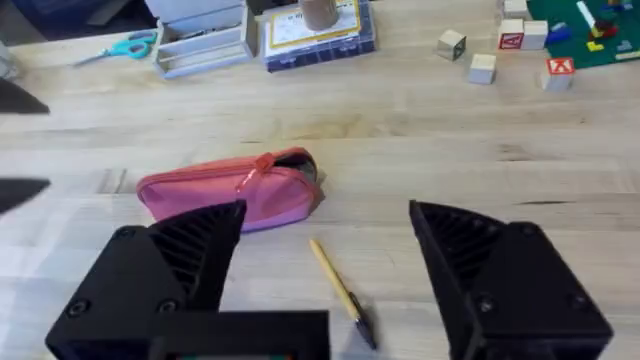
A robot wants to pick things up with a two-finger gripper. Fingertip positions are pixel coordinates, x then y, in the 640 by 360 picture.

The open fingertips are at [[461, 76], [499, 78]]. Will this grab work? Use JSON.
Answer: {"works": true}

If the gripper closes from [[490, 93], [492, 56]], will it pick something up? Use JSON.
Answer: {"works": true}

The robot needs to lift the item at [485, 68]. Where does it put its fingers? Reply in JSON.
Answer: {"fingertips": [[462, 72], [500, 75]]}

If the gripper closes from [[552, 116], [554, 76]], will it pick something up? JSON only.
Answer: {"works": false, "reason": "finger_hits_object"}

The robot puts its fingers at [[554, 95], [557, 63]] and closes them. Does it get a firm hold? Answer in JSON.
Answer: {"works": true}

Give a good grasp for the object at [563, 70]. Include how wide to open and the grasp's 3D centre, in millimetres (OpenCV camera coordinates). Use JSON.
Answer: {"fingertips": [[533, 79], [576, 79]], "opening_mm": 53, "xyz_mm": [314, -131, 500]}

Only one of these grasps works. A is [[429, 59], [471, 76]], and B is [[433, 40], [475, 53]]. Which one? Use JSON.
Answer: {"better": "B", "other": "misses"}

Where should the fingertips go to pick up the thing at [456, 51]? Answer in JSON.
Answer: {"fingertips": [[427, 50], [475, 50]]}

